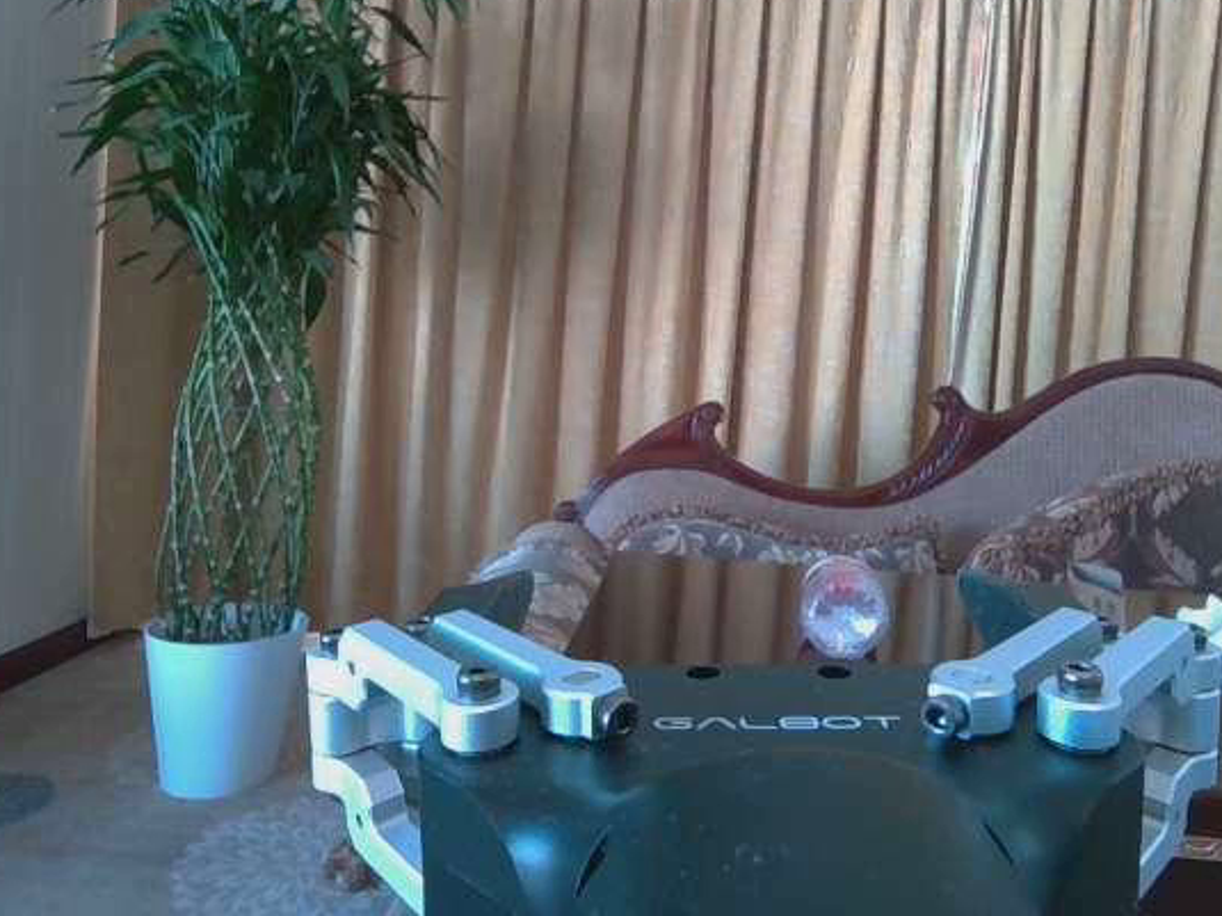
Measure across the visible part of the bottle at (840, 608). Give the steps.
Physical size ≈ 6.4 cm
Edges: (800, 608), (889, 608)
Size in pixels = 889 - 800 = 89 px
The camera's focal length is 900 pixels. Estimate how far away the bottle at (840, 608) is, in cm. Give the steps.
Distance = focal length * physical size / size in pixels = 900 * 6.4 / 89 = 64.7 cm
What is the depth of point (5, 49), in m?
2.24
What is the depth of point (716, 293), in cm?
263.7
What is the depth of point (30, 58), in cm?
232.6
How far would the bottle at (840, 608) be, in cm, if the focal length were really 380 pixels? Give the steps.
Distance = focal length * physical size / size in pixels = 380 * 6.4 / 89 = 27.3 cm
